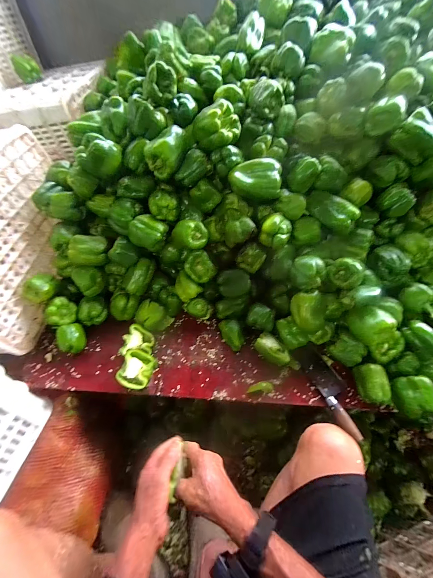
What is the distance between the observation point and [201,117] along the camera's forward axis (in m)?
0.514

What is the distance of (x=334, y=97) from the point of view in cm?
55.9

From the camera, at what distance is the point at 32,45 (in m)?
0.928

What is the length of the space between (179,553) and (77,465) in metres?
0.330

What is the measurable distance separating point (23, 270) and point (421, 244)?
0.973 metres

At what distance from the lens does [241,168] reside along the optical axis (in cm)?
54.0

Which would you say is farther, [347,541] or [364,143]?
[364,143]

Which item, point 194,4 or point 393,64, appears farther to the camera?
point 194,4

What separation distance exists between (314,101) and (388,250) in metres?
0.415

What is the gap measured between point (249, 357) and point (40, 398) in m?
0.491

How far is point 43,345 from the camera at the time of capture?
602 mm

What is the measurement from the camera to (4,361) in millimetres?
526

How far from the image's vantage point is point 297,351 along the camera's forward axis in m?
0.595

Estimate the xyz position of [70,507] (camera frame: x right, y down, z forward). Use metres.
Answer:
(-0.302, 0.452, 0.494)

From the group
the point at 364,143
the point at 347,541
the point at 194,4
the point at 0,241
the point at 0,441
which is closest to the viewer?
the point at 347,541

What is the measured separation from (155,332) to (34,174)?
0.537 m

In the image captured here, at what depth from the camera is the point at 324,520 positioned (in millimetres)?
381

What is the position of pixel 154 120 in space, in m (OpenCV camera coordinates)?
(-0.143, -0.387, 0.549)

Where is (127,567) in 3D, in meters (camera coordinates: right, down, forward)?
(-0.111, 0.346, 0.296)

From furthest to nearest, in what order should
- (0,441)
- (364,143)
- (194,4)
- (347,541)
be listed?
(194,4), (364,143), (0,441), (347,541)

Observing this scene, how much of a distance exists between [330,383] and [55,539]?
1.871 ft

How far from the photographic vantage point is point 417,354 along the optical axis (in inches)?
21.66

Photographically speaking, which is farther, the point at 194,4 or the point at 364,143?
the point at 194,4
